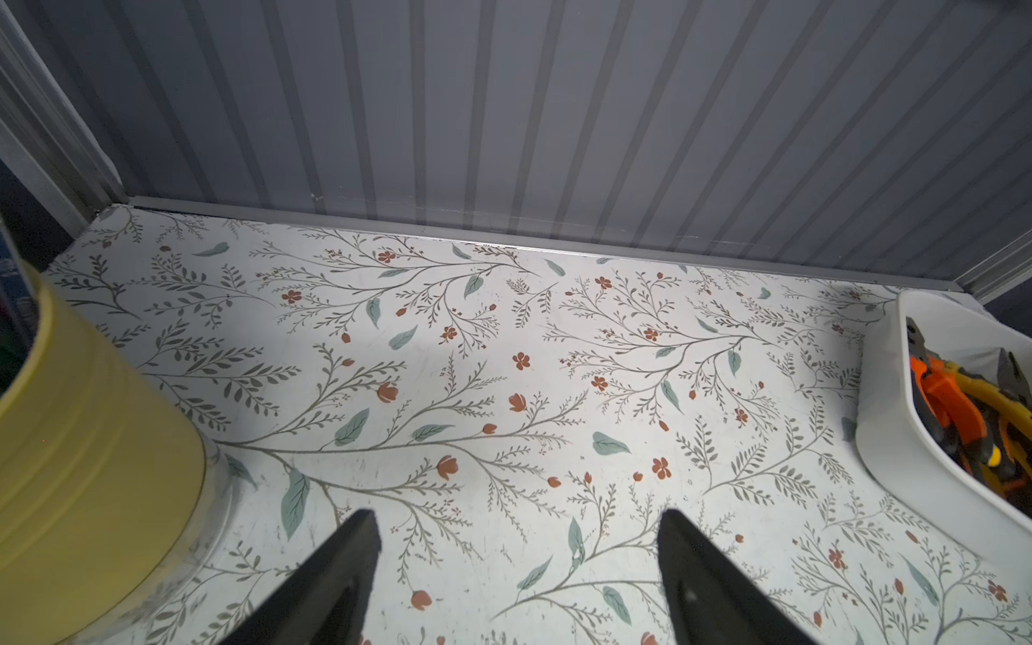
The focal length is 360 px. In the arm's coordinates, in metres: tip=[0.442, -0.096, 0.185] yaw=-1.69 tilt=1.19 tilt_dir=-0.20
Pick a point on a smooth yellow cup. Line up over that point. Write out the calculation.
Smooth yellow cup: pixel (102, 453)
Spot straight below the gripper: (460, 601)
Offset right in the picture ~ -0.143 m
Offset up in the picture ~ 0.028 m
Picture right, in the arm's axes = (cos(yaw), sin(yaw)) = (cos(-1.69), sin(-1.69)) = (-0.119, -0.993)
Picture up, in the arm's axes = (-sin(yaw), cos(yaw)) = (0.993, -0.119)
Move = offset right * picture right + offset up * picture up = -0.143 * (-0.119, -0.993) + 0.028 * (0.993, -0.119) = (0.045, 0.139) m
New position = tip + move = (0.442, -0.096) + (0.045, 0.139) = (0.487, 0.043) m
Length of the move = sqrt(0.045**2 + 0.139**2) = 0.146 m
Lined up before moving (within 0.02 m)? 0.146 >= 0.02, so no
